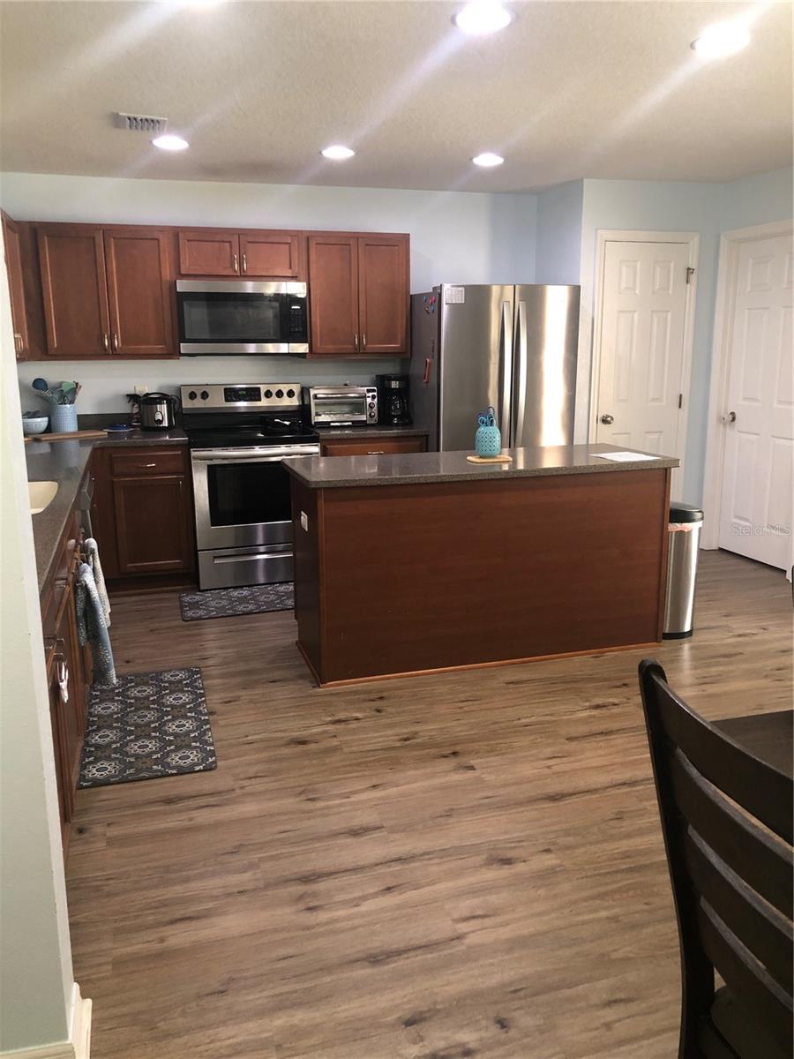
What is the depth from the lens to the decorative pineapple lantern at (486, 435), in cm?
405.2
